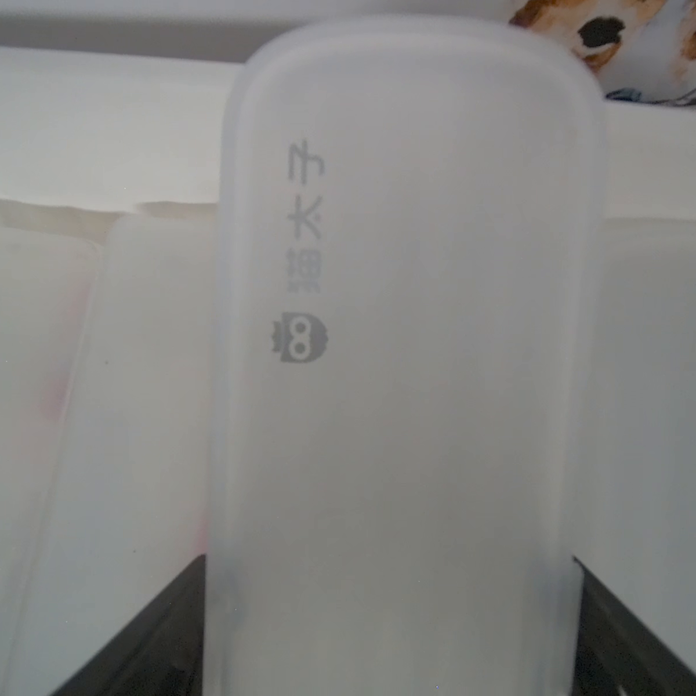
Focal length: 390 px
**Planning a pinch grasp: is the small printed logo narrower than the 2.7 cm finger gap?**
yes

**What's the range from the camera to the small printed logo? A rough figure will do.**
8 cm

